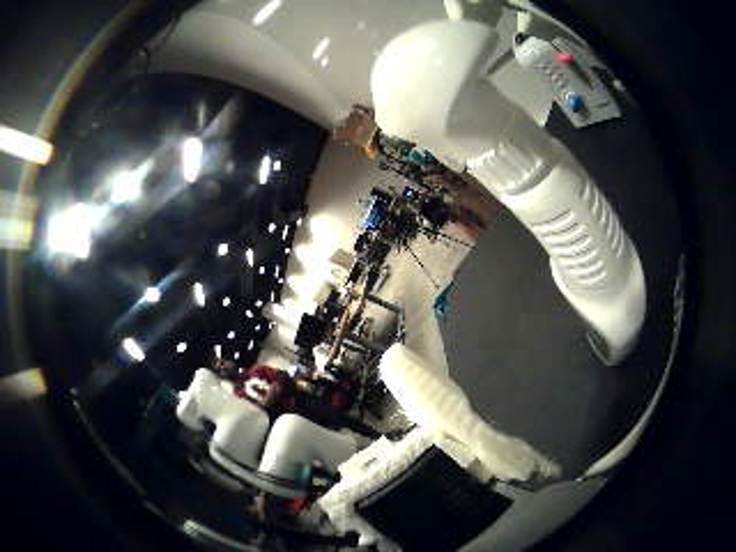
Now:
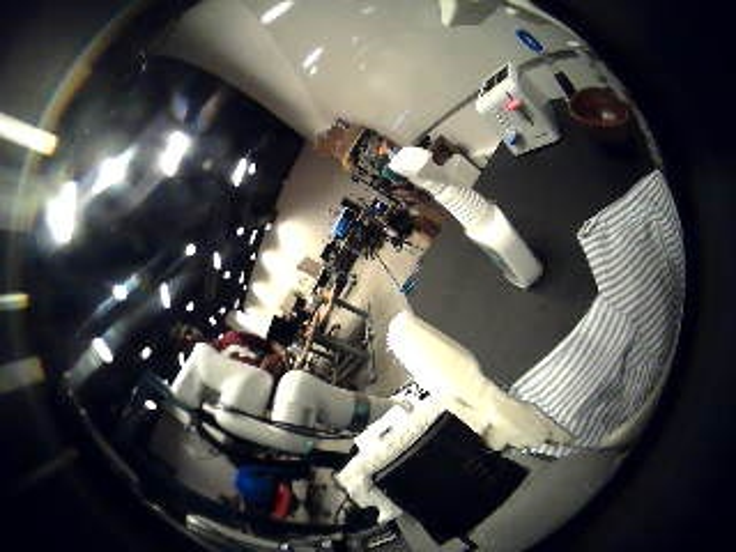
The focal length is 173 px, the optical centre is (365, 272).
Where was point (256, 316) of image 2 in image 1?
[292, 306]
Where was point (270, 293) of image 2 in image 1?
[304, 285]
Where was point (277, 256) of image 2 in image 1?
[310, 249]
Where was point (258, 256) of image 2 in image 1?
[292, 250]
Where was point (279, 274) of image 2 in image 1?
[313, 267]
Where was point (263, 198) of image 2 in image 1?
[292, 194]
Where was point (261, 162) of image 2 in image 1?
[285, 158]
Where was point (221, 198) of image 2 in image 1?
[248, 198]
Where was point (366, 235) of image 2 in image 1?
[398, 225]
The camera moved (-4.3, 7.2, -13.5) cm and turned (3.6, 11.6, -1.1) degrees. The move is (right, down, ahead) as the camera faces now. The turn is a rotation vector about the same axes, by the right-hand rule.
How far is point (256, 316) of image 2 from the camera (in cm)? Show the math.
In image 1: (292, 306)
Lens distortion: too large to triangulate
Depth ≈ 617.5 cm
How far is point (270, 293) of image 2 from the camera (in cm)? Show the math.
In image 1: (304, 285)
Lens distortion: too large to triangulate
Depth ≈ 607.8 cm
